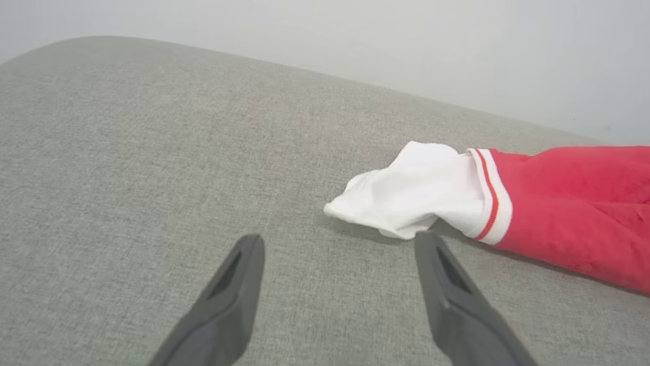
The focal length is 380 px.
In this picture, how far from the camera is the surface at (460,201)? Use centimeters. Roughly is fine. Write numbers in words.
twenty-two centimetres
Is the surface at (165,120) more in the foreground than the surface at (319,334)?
no
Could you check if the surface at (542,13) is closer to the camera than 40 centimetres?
no
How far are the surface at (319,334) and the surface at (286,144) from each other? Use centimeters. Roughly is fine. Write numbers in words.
fifteen centimetres
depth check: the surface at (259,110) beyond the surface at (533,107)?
no
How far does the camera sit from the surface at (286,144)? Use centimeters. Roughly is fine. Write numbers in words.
thirty centimetres
